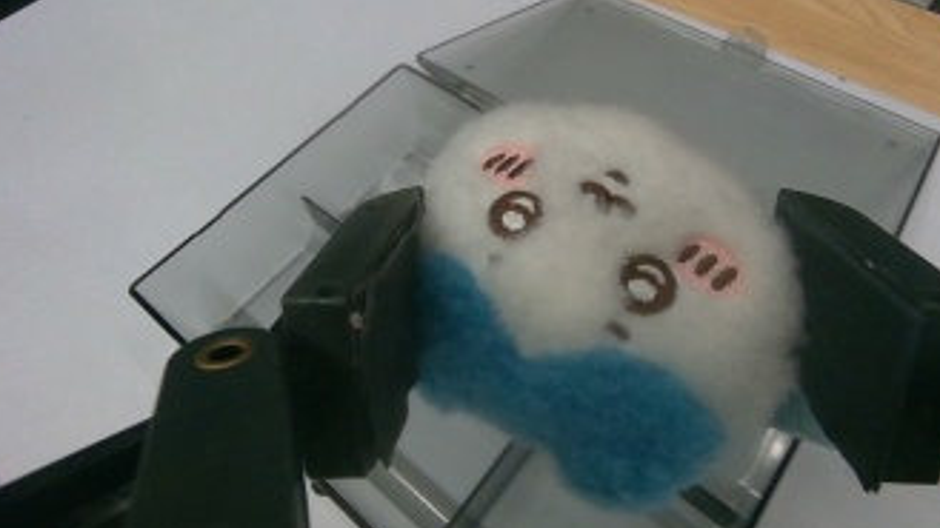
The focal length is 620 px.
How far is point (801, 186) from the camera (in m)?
0.250
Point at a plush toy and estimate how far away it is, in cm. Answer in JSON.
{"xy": [610, 286], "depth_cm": 7.1}
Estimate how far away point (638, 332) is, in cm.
7.0
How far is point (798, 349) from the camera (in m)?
0.080
